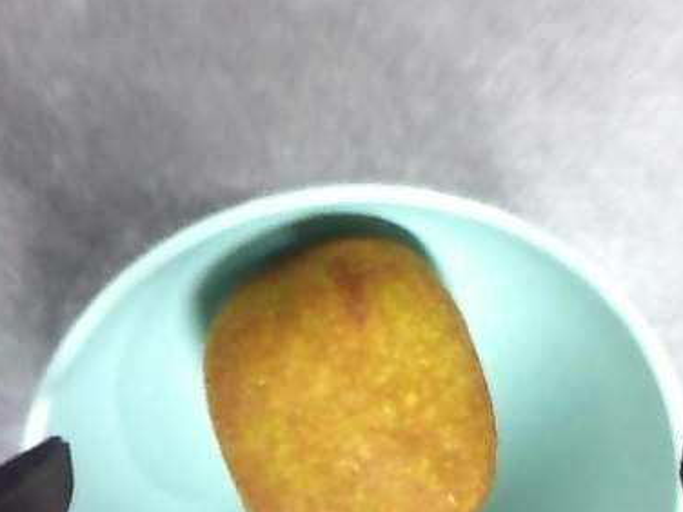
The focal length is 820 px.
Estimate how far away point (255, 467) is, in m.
0.161
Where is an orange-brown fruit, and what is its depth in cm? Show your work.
Position in the image: (349, 391)
Edges: (222, 451), (481, 365)
Span in the image = √((481 − 222)² + (451 − 365)²) = 273 px
True span ≈ 5.5 cm
Distance from the camera = focal length × true span / span in the image = 820 × 5.5 / 273 = 16.5 cm
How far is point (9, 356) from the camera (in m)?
0.196
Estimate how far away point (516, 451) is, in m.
0.196
